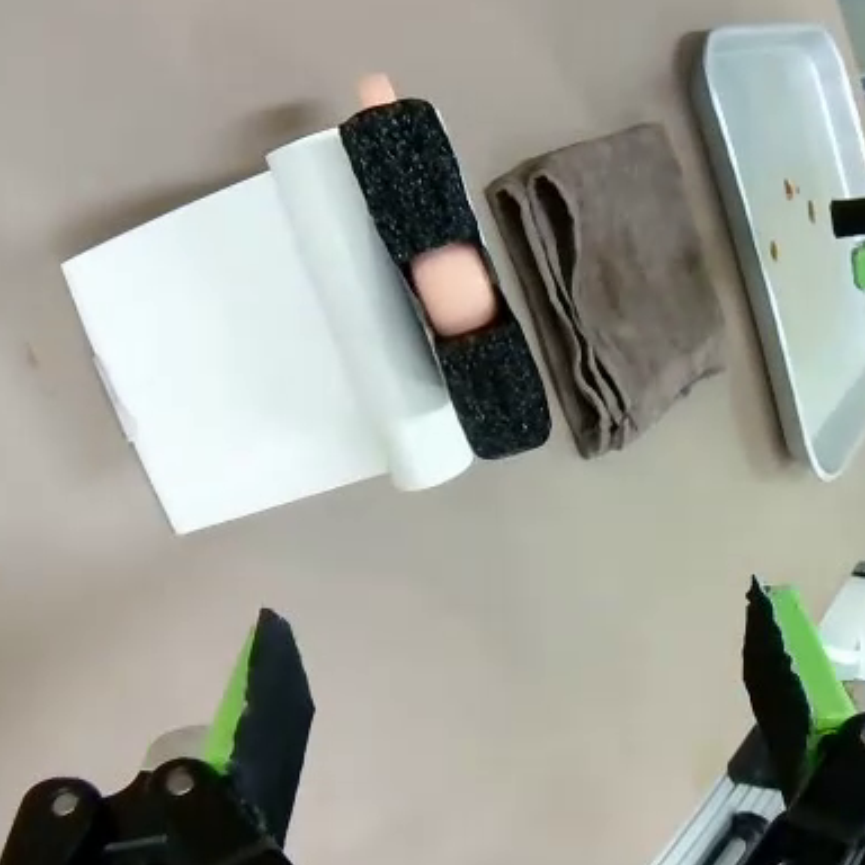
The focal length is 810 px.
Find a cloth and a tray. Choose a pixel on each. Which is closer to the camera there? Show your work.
Cloth: at (593, 221), depth: about 43.6 cm
Tray: at (773, 91), depth: about 65.4 cm
Compare the depths: 43.6 < 65.4
Closer: cloth
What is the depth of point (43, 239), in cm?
23.6
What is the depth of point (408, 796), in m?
0.34
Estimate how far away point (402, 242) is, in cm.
16.6
